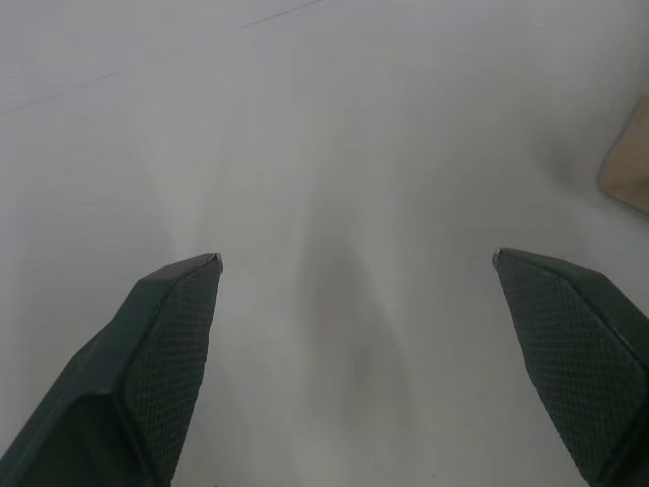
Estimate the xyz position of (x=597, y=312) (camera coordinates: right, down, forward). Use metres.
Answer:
(0.044, 0.012, 0.064)

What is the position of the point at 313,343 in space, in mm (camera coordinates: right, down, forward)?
(-4, 36, 142)

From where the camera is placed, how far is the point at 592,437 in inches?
2.54

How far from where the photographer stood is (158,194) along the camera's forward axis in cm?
17.7

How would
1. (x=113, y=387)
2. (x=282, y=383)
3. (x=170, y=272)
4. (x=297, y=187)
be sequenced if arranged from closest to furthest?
(x=113, y=387) → (x=170, y=272) → (x=282, y=383) → (x=297, y=187)

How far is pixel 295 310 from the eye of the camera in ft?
0.49

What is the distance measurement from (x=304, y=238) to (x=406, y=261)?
0.136 ft

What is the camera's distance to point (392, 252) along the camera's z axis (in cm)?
16.0

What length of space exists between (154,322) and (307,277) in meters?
0.09

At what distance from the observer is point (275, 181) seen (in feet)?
0.59

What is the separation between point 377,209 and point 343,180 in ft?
0.07

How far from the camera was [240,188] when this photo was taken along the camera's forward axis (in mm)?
177

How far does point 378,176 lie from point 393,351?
7.7 centimetres

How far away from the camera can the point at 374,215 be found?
0.17 metres

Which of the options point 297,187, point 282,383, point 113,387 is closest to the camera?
point 113,387

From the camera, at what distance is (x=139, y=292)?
7.0 centimetres

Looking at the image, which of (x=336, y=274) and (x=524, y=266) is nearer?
(x=524, y=266)

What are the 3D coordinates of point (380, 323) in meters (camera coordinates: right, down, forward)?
(0.020, 0.030, 0.146)

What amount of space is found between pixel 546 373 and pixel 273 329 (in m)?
0.09

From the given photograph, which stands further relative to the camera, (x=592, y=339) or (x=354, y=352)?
(x=354, y=352)

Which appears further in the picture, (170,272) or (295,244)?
(295,244)

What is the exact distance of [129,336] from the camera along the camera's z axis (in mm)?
61
